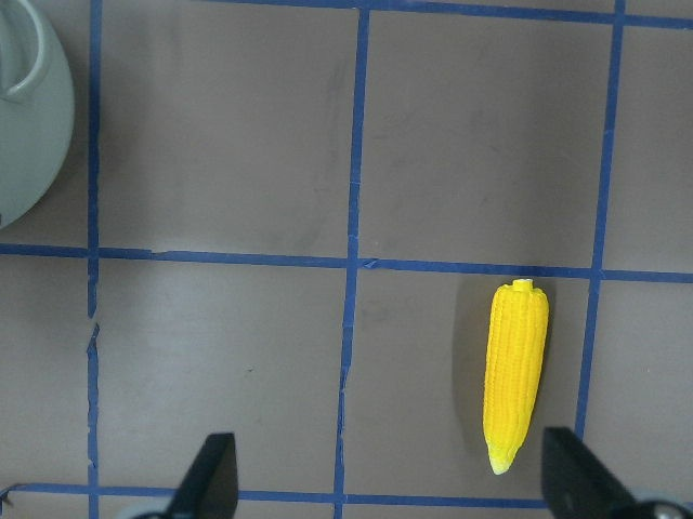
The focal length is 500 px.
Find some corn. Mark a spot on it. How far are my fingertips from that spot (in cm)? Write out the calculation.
Where the fingertips would meet: pixel (386, 441), depth: about 16.0 cm
Corn: pixel (518, 324), depth: about 44.4 cm
Ahead = object depth - fingertip depth = 44.4 - 16.0 = 28.4 cm
Right of the fingertips: about 13.8 cm
Down from the fingertips: about -0.1 cm
Distance = sqrt(ahead^2 + right^2 + down^2) = sqrt(28.4^2 + 13.8^2 + (-0.1)^2) = 31.6 cm
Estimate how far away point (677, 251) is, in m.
0.484
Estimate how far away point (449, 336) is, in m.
0.489
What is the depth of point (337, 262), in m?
0.478
